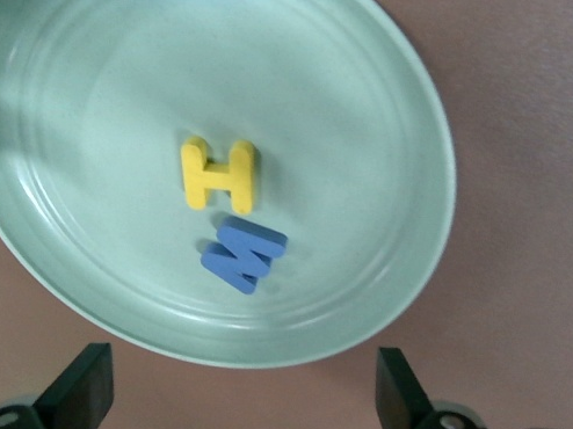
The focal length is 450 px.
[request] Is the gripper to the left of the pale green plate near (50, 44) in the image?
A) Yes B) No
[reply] B
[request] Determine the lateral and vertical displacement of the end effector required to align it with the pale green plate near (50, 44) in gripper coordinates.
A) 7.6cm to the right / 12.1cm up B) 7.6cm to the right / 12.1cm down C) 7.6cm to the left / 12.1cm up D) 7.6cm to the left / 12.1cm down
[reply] C
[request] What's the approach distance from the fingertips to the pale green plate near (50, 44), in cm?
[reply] 1.9cm
